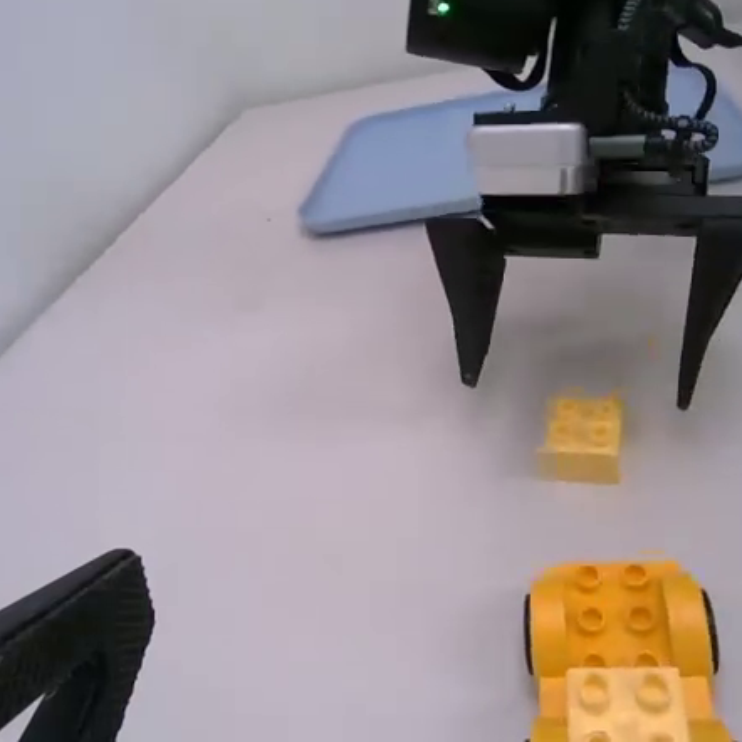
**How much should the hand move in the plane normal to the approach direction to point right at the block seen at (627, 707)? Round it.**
Right by 4cm, down by 10cm.

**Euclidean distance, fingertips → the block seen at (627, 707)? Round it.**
About 12cm.

